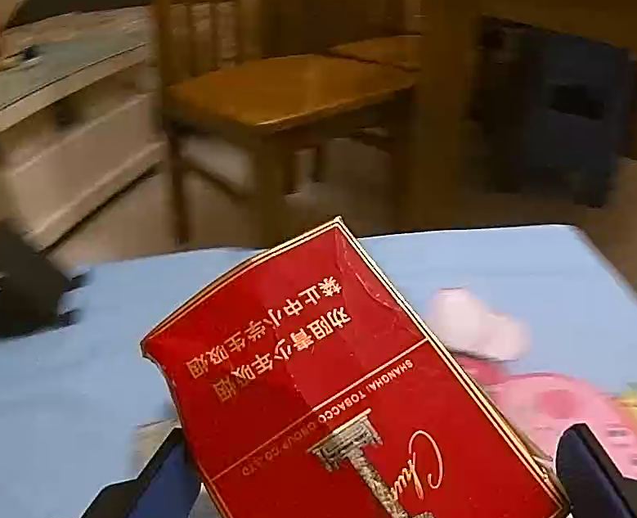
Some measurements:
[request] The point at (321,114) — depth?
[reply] approx. 0.83 m
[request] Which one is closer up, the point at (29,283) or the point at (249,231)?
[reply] the point at (29,283)
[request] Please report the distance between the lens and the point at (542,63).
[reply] approx. 1.28 m
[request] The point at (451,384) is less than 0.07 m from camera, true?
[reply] no
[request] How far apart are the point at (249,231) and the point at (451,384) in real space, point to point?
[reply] approx. 1.20 m
